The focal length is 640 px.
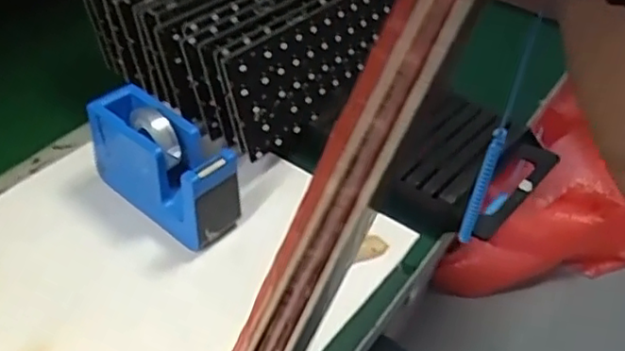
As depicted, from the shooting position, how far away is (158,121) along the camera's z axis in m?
0.483

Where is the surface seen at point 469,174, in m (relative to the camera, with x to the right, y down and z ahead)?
(0.125, -0.001, 0.508)

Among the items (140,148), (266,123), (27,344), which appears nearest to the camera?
(27,344)

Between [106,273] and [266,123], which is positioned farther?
[266,123]

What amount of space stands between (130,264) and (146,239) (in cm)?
3.1

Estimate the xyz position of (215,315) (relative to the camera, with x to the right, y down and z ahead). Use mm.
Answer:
(-70, 101, 460)

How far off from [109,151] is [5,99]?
0.942 feet

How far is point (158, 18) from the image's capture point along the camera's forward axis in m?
0.540

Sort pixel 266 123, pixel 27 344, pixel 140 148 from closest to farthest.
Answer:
1. pixel 27 344
2. pixel 140 148
3. pixel 266 123

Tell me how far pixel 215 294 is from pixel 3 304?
14.8 cm

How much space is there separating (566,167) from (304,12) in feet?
3.380

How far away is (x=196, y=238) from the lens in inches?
19.15

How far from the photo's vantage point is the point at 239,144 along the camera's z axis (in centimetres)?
54.7

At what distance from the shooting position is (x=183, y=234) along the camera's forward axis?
49.7cm

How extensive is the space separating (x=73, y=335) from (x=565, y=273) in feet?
4.224

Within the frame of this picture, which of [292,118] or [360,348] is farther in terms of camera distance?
[292,118]

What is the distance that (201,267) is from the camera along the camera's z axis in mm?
484

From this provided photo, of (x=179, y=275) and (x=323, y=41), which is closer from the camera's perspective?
(x=179, y=275)

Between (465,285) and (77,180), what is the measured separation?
106.5 centimetres

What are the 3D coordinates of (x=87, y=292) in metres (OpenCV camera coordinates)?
(-0.162, 0.084, 0.461)

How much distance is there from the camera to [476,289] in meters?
1.430

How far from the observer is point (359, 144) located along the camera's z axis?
158mm

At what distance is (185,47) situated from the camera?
1.709 ft
